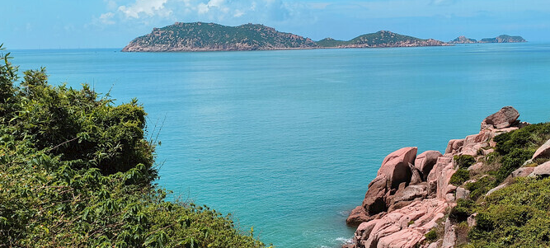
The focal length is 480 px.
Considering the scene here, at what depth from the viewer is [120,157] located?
21.4m

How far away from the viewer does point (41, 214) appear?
1135 centimetres

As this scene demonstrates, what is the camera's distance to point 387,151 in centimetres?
5421

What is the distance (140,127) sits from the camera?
24.5 meters

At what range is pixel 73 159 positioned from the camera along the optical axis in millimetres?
19944

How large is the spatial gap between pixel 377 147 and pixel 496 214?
3768 cm

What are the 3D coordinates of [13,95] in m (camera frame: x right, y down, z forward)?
(-10.61, -1.19, 21.08)

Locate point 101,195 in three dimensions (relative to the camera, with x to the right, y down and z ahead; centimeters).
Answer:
(-505, 212, 1486)

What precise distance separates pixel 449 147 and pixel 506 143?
9.67 metres

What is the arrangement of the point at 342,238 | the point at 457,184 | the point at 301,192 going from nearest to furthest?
1. the point at 457,184
2. the point at 342,238
3. the point at 301,192

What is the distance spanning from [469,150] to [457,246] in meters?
17.7

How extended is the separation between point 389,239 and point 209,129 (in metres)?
43.7

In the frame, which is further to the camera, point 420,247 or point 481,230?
point 420,247

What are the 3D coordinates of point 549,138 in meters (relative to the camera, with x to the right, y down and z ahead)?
(17.91, 0.92, 29.32)

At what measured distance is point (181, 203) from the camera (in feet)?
76.6

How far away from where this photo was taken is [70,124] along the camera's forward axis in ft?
64.9

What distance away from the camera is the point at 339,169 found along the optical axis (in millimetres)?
49183

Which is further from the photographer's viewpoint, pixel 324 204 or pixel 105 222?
pixel 324 204

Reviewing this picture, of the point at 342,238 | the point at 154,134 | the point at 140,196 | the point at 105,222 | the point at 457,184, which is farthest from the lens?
the point at 154,134

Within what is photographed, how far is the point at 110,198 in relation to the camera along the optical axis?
1332 cm

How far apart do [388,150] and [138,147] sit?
1435 inches

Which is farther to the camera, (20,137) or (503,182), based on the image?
(503,182)

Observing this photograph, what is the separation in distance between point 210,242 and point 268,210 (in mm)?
21606
